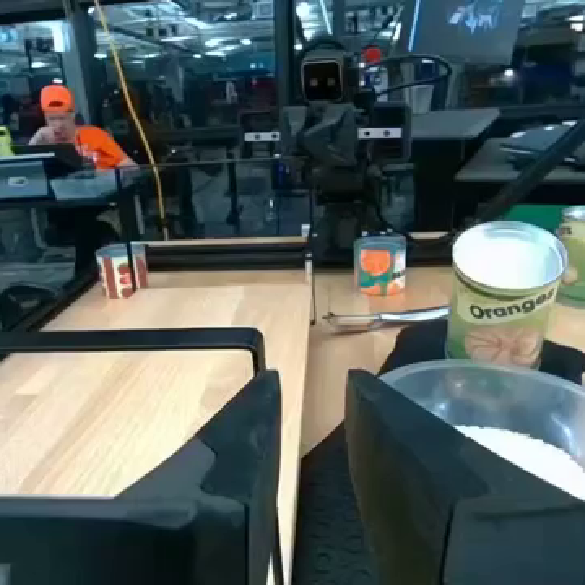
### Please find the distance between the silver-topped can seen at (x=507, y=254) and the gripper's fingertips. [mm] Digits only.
275

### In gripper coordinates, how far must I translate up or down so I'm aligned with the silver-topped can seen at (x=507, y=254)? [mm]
33 down

